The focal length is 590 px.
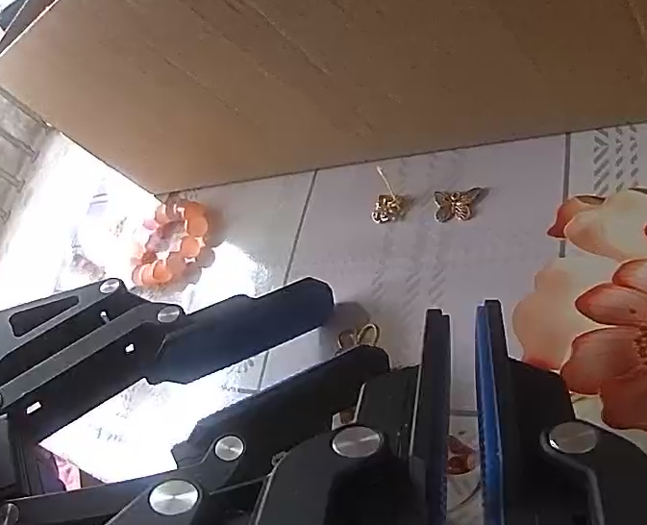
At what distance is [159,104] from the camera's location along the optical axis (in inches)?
8.07

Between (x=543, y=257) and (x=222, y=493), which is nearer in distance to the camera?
(x=222, y=493)

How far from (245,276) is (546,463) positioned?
16.3 cm

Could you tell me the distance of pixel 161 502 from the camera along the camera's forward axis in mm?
75

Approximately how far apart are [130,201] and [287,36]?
0.20 metres

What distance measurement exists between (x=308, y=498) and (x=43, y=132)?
268.8cm

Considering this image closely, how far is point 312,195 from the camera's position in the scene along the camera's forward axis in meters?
0.22

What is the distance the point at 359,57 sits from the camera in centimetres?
14.8

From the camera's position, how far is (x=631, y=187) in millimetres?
135

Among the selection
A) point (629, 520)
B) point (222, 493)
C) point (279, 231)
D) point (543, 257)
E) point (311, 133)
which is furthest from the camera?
point (279, 231)

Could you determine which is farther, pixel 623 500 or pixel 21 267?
pixel 21 267

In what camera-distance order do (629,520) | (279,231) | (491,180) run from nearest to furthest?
(629,520) → (491,180) → (279,231)

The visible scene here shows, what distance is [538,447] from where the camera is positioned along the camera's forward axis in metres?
0.08

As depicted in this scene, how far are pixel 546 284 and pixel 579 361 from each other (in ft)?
0.08

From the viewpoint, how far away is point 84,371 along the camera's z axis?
0.16 meters

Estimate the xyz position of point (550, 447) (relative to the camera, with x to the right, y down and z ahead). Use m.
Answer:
(0.030, 0.027, 0.076)

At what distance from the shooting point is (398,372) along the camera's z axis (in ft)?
0.33

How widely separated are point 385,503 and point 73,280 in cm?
29.3

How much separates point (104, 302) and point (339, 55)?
10.6 cm

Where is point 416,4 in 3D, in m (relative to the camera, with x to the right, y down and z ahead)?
(0.020, -0.058, 0.123)

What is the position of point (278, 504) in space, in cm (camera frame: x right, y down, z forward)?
(-0.7, 3.1, 7.3)

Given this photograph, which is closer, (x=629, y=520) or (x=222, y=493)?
(x=629, y=520)

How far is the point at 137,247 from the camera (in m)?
0.29
